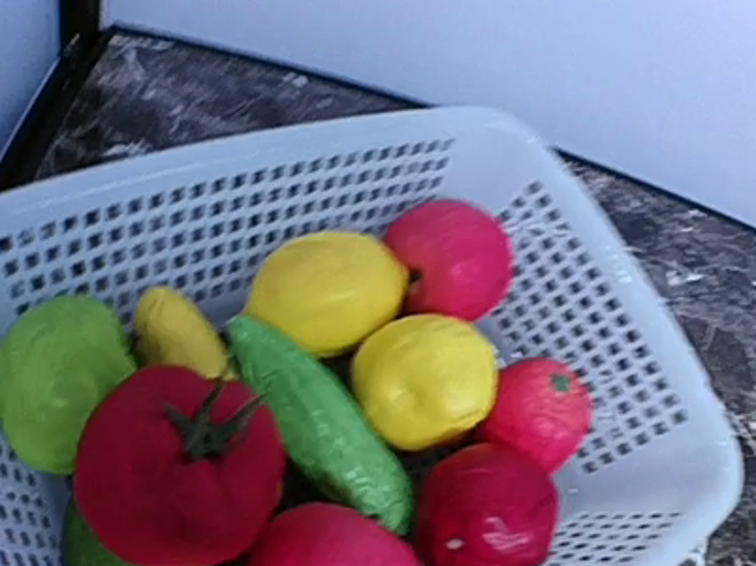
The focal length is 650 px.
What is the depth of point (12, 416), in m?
0.23
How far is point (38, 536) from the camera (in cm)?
22.8
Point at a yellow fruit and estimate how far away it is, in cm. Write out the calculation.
Pixel: (422, 373)
Edge pixels: (362, 405), (493, 349)
Size in the image = sqrt((493 - 362)^2 + (405 - 349)^2) = 142 px
Physical size: about 7.1 cm
Distance from the camera = focal length * physical size / size in the image = 650 * 7.1 / 142 = 32.5 cm
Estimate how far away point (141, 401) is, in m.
0.21
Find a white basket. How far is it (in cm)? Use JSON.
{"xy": [189, 217], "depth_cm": 29.1}
